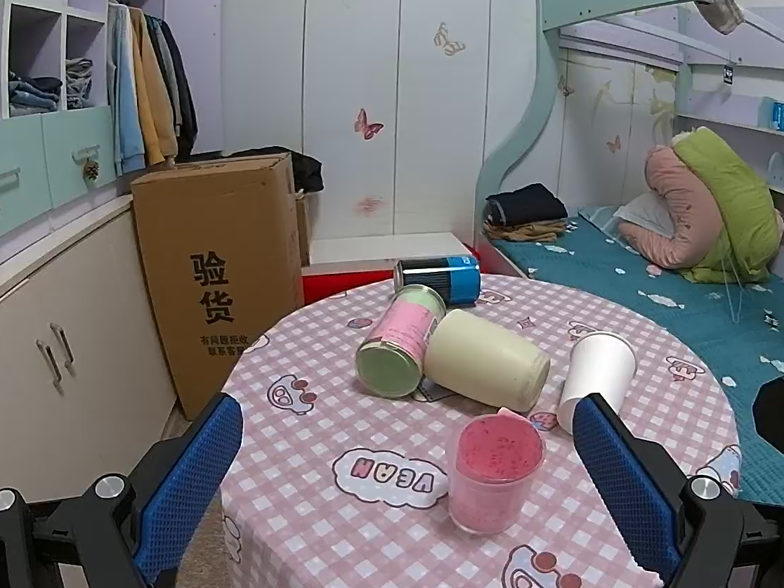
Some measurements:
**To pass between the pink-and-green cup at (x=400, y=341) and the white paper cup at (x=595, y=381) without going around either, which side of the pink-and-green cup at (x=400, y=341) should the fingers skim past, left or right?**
right

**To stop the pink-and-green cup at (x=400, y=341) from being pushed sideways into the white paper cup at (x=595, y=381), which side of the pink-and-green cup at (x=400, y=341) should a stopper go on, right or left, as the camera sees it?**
right

